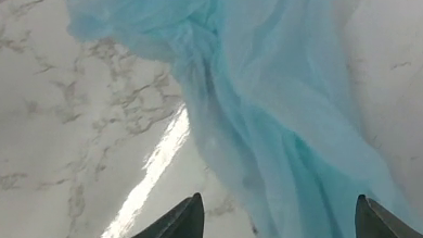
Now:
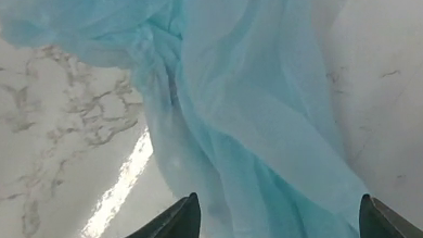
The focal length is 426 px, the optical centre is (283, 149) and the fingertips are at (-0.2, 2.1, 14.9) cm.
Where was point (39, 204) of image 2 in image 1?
[84, 188]
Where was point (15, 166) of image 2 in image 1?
[63, 154]
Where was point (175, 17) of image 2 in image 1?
[211, 14]
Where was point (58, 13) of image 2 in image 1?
[115, 9]
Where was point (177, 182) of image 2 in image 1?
[213, 160]
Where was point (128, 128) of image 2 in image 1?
[165, 118]
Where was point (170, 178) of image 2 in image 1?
[207, 157]
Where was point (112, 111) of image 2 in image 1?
[150, 102]
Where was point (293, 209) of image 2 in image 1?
[317, 182]
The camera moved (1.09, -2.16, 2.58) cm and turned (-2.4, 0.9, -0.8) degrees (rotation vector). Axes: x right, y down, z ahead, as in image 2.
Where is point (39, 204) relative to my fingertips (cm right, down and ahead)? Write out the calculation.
Same point in image 1: (84, 188)
Lens distortion: small
Without the rotation = (84, 188) rotated by (2.4, -0.9, 0.8) degrees = (76, 167)
Disparity in x = 76 - 39 = 37 px
Pixels from centre = 76 - 283 = -207 px
Depth = (focal length · move right - pixels from centre · move ahead) / disparity = (426 · 1.09 - (-207) · 2.58) / 37 = (464.34 - (-534.06)) / 37 = 998.4 / 37 = 27.0 cm
Right of the camera = (x - centre x) · depth / focal length = (39 - 283) · 27.0 / 426 = -15.5 cm
Down from the camera = (y - centre y) · depth / focal length = (204 - 149) · 27.0 / 426 = 3.5 cm
Offset = (right, down, depth) - fingertips = (-15.5, 3.5, 27.0) - (-0.2, 2.1, 14.9) = (-15.3, 1.4, 12.1) cm
Between the fingers? no
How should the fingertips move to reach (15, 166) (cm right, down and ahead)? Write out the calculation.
Same point in image 1: (63, 154)
Lens distortion: small
Without the rotation = (63, 154) rotated by (2.4, -0.9, 0.8) degrees = (54, 133)
Disparity in x = 54 - 15 = 39 px
Pixels from centre = 54 - 283 = -229 px
Depth = (focal length · move right - pixels from centre · move ahead) / disparity = (426 · 1.09 - (-229) · 2.58) / 39 = (464.34 - (-590.82)) / 39 = 1055.16 / 39 = 27.1 cm
Right of the camera ≈ -17.2 cm
Down from the camera ≈ 1.1 cm
Offset = (right, down, depth) - fingertips = (-17.2, 1.1, 27.1) - (-0.2, 2.1, 14.9) = (-17.0, -1.0, 12.2) cm
Between the fingers? no
